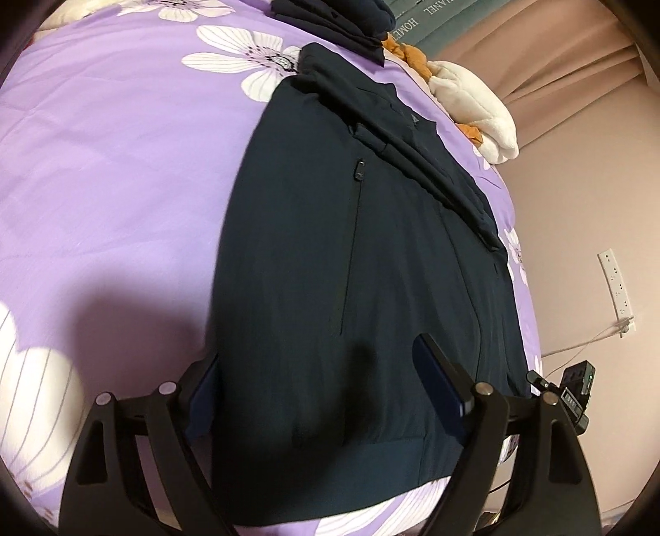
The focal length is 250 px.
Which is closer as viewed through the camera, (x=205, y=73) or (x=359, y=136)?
(x=205, y=73)

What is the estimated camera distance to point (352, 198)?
0.205m

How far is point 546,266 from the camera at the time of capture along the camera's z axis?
38.02 inches

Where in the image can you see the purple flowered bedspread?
(115, 164)

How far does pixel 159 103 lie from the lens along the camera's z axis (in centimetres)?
14.2

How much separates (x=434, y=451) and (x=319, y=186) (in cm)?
22.8

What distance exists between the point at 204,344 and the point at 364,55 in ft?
2.248

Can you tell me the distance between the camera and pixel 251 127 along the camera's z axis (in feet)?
0.636

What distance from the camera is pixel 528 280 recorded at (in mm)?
1047

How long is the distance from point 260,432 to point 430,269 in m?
0.208

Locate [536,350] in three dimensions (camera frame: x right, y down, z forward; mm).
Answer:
(574, 223, 510)

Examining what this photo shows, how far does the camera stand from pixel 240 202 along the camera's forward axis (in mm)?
142

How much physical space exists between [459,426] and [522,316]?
67.5 centimetres

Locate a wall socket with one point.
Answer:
(617, 284)

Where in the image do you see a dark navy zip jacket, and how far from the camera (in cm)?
(350, 255), 17.5 cm

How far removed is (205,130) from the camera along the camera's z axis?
16.2 centimetres

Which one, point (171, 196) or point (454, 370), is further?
point (171, 196)

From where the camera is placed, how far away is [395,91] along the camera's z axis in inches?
18.88

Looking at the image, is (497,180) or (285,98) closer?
(285,98)

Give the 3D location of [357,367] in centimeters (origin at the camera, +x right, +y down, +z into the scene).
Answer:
(1.6, 5.8, 14.3)
